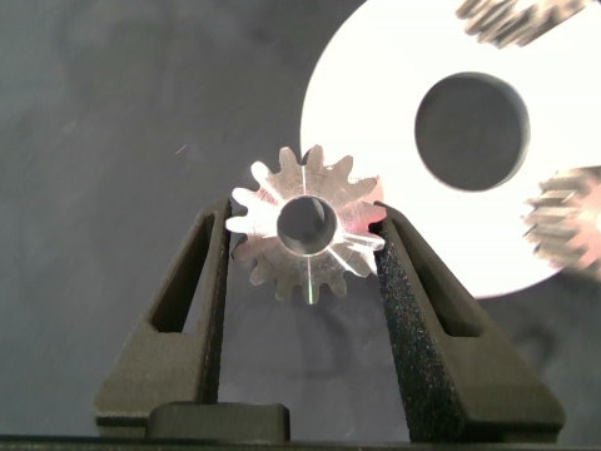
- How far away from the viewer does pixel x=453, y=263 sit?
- 181 millimeters
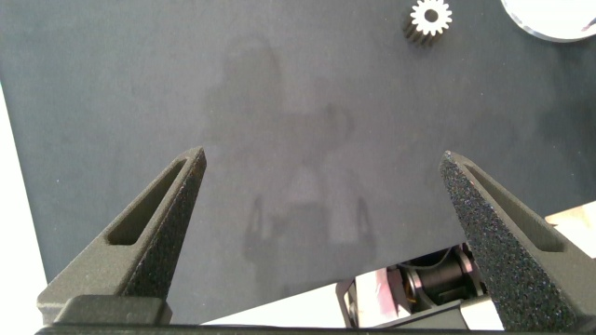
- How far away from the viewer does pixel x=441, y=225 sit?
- 321 millimeters
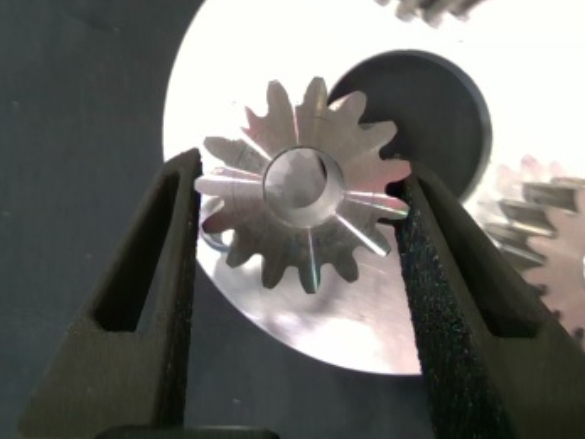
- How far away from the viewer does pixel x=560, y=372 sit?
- 77 millimeters
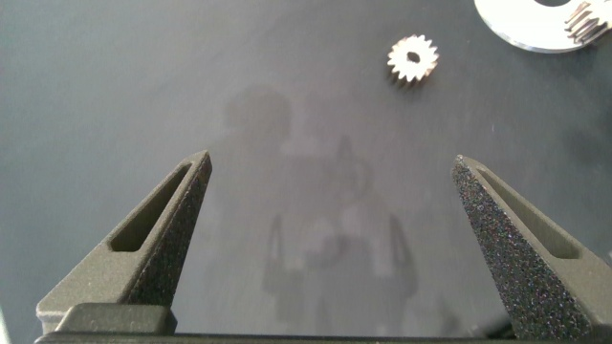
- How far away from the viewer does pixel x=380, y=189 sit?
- 287 millimeters
